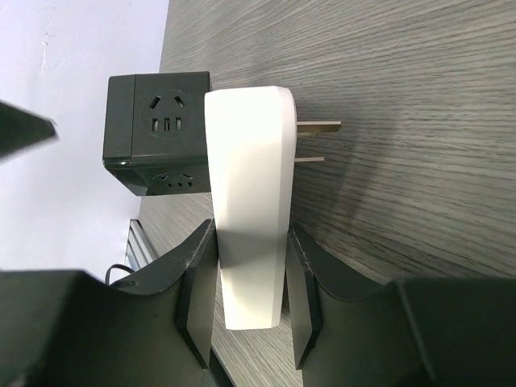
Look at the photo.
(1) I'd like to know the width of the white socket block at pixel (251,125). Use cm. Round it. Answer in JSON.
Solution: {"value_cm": 3}
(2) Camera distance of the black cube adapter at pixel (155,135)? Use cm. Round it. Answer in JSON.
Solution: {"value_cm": 17}
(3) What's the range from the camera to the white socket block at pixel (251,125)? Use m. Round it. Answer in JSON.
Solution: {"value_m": 0.11}
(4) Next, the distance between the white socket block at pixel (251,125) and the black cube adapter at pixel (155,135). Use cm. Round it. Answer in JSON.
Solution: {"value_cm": 9}
